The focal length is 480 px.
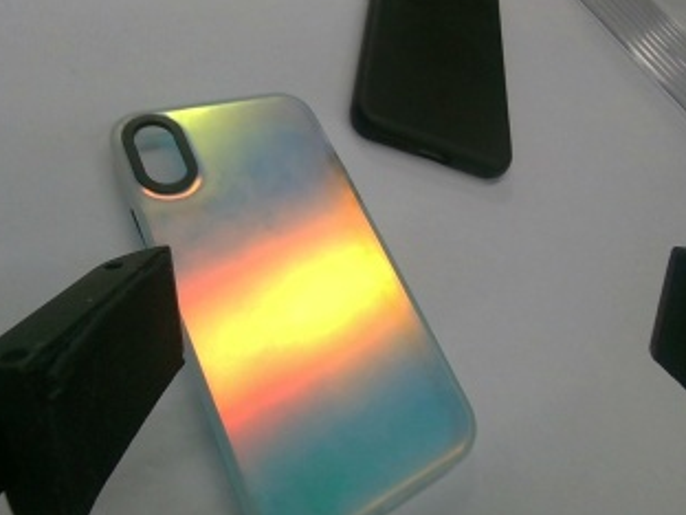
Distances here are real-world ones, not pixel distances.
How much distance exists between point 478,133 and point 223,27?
0.123 m

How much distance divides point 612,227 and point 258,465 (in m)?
0.198

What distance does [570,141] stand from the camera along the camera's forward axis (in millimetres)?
252

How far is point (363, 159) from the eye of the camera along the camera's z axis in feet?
0.658

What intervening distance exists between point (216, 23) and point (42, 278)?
0.133 meters

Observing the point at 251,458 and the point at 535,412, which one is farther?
the point at 535,412

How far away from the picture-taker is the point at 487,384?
169 millimetres

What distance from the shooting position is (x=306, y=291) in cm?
16.2

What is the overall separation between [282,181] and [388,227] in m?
0.044

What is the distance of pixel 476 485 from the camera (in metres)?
0.151

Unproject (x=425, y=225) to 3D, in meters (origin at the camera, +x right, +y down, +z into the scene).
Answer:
(0.034, -0.013, 0.194)

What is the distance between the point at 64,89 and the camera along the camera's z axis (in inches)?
6.81

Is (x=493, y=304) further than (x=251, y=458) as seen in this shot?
Yes

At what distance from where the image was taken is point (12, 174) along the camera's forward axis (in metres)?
0.153

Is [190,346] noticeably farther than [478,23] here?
No

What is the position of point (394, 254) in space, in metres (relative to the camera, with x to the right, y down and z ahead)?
(0.020, -0.001, 0.183)

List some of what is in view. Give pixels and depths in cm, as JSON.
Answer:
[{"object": "iridescent phone case", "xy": [306, 311], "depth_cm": 15.9}]

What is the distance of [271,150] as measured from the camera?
0.185 m
